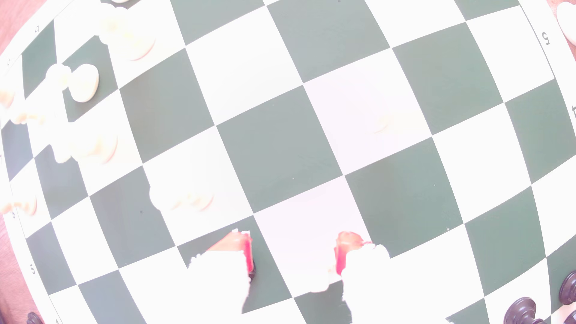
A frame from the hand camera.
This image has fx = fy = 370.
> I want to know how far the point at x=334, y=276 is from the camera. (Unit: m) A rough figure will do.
~0.14 m
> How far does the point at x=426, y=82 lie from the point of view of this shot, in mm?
~132 mm
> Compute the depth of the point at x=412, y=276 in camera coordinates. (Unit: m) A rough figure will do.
~0.14 m
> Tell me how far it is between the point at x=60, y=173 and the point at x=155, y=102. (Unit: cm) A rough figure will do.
~7 cm
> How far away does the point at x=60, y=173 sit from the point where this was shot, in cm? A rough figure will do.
~15 cm
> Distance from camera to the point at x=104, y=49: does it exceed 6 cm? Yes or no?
yes
